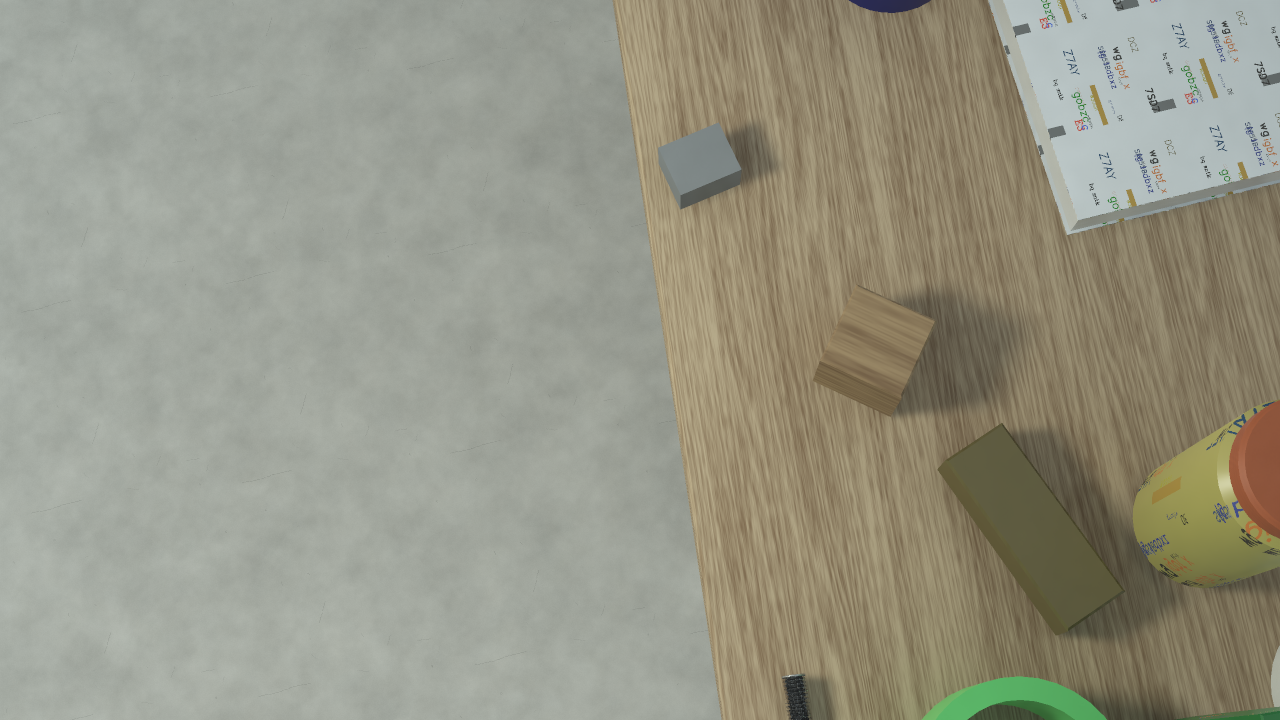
The distance between the lens and the block at (699,165) is 82 cm.
The distance between the lens and the spot at pixel (173,457) is 171 cm.
The distance between the lens and the cube at (874,350) is 77 cm.
The distance between the lens and the spot at pixel (1047,697) is 72 cm.
The distance between the lens and the spot at pixel (678,192) is 82 cm.
